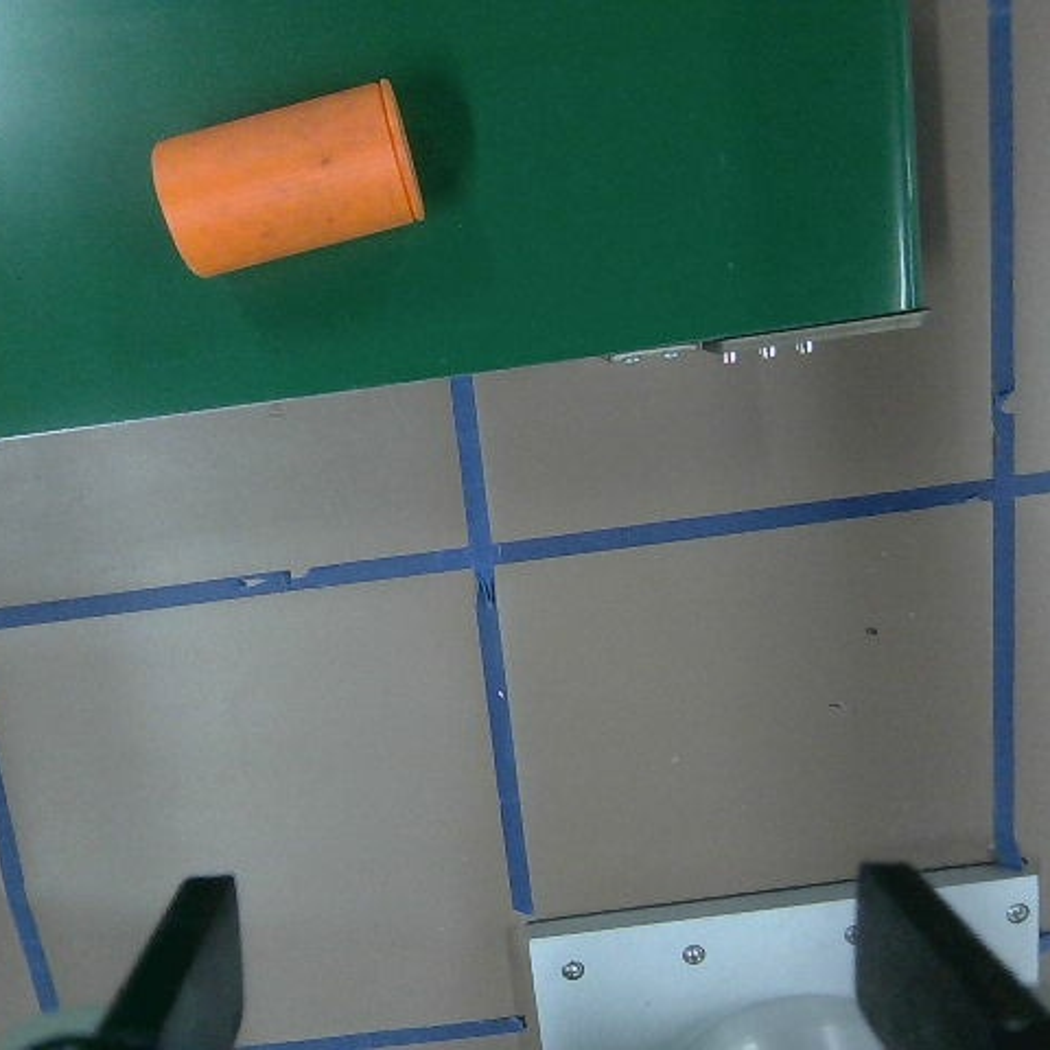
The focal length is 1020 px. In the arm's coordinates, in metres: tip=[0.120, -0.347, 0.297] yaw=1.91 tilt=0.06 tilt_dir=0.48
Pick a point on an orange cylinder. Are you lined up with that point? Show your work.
Orange cylinder: pixel (302, 176)
Where the gripper would land: (488, 540)
Offset right in the image ≈ -0.060 m
Offset up in the image ≈ 0.141 m
Image right, in the arm's axes = (cos(yaw), sin(yaw)) = (cos(1.91), sin(1.91)) = (-0.333, 0.943)
Image up, in the arm's axes = (-sin(yaw), cos(yaw)) = (-0.943, -0.333)
Move = offset right × image right + offset up × image up = -0.060 × (-0.333, 0.943) + 0.141 × (-0.943, -0.333) = (-0.113, -0.104) m
Target = tip + move = (0.120, -0.347) + (-0.113, -0.104) = (0.007, -0.451) m
Distance to move = √((-0.113)² + (-0.104)²) = 0.154 m
Lined up (within 0.02 m)? 0.154 ≥ 0.02, so no
